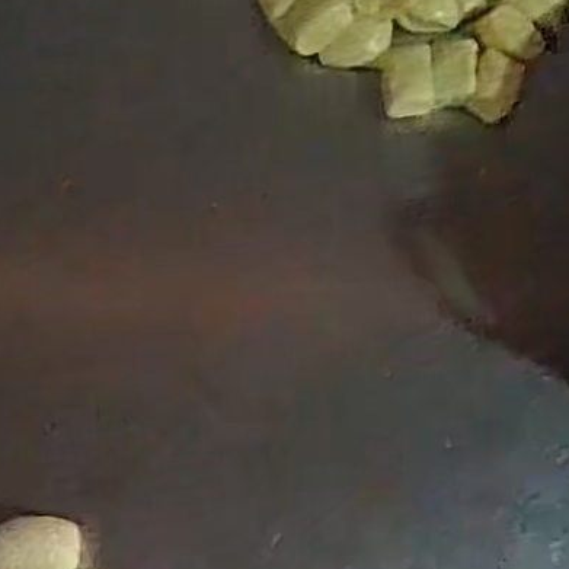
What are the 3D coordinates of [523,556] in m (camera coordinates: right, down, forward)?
(0.128, 0.146, 0.514)

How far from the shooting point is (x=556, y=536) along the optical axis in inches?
20.29

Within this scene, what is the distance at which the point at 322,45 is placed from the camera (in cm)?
60.4

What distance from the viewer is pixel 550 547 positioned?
0.51 meters

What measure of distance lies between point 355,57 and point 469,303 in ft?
0.55

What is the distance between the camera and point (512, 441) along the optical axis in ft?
1.74

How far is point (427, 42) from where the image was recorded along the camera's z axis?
1.971ft

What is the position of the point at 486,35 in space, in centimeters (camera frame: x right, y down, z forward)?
(12.5, -15.4, 60.0)

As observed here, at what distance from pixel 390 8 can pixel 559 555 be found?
1.113 feet

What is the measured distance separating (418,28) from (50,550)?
0.38m

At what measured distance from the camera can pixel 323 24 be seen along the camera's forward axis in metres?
0.60

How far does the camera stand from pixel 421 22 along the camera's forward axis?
0.60 m

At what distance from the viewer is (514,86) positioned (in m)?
0.59

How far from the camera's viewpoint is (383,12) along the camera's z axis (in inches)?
23.68

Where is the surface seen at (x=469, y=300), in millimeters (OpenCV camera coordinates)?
(111, 10, 580)
